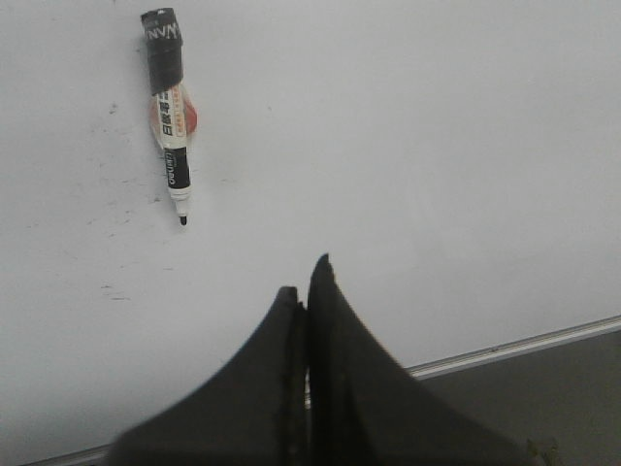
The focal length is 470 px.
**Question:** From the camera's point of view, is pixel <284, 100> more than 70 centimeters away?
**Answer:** No.

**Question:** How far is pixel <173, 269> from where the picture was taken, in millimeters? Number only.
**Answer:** 366

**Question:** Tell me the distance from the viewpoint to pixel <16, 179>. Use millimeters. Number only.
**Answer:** 318

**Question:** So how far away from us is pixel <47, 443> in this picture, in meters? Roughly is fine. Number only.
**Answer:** 0.41

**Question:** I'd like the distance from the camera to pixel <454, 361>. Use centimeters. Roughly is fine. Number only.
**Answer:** 45

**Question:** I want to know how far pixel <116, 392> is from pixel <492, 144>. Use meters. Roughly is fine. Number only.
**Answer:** 0.37

